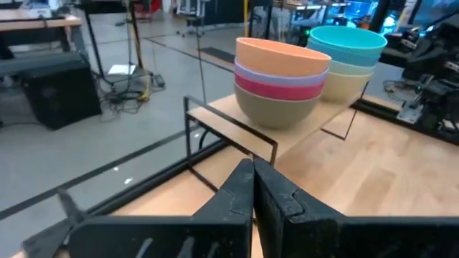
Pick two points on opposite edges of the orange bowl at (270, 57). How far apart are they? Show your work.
Physical size ≈ 13.3 cm
Edges: (236, 52), (327, 67)
Size in pixels = √((327 − 236)² + (67 − 52)²) = 92 px
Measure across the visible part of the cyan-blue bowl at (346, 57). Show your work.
Physical size ≈ 13.9 cm
Edges: (307, 47), (376, 62)
Size in pixels = √((376 − 307)² + (62 − 47)²) = 71 px
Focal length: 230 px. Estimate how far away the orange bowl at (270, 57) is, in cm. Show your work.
Distance from the camera = focal length × physical size ÷ size in pixels = 230 × 13.3 ÷ 92 = 33.2 cm
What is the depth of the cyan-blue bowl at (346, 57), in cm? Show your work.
Distance from the camera = focal length × physical size ÷ size in pixels = 230 × 13.9 ÷ 71 = 45.0 cm
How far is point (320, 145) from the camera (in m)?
0.635
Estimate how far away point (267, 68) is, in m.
0.319
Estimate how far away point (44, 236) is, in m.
0.352
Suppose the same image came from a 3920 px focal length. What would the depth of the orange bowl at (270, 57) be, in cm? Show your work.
Distance from the camera = focal length × physical size ÷ size in pixels = 3920 × 13.3 ÷ 92 = 566.7 cm
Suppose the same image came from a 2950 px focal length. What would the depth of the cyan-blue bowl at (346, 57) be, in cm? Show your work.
Distance from the camera = focal length × physical size ÷ size in pixels = 2950 × 13.9 ÷ 71 = 577.5 cm
